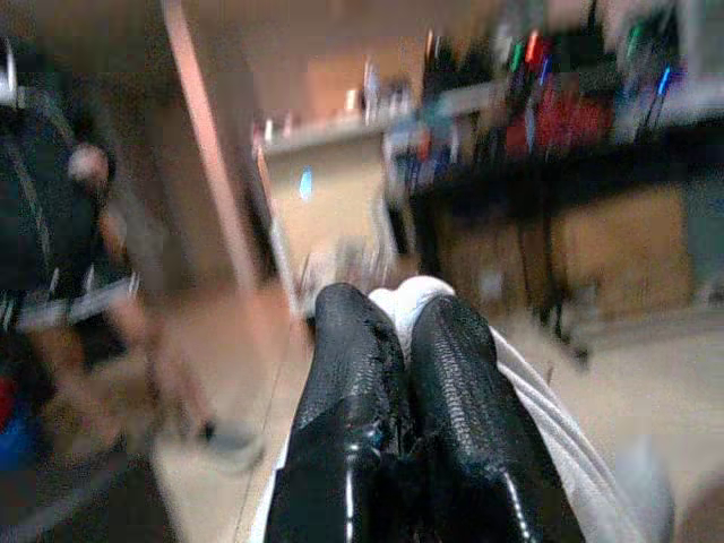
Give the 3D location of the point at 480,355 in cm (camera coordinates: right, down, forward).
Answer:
(1.8, 1.4, 7.1)

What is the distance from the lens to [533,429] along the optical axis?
2.43 inches

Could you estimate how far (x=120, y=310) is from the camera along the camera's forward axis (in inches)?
49.58

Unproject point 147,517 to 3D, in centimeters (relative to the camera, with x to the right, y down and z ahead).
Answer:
(-42.7, 49.4, 91.1)

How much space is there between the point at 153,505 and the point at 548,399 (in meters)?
1.043

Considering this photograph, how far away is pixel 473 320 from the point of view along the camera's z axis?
84 millimetres

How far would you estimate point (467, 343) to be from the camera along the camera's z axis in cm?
7.4

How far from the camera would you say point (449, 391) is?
64 mm

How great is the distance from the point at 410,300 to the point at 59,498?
3.410 ft

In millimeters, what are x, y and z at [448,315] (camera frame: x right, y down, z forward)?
(15, 8, 81)

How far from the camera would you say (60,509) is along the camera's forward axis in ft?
2.728

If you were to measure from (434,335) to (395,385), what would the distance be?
0.014 metres

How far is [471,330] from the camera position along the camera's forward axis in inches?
3.07

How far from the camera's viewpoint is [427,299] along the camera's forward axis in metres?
0.089

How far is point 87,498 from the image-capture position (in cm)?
84.8
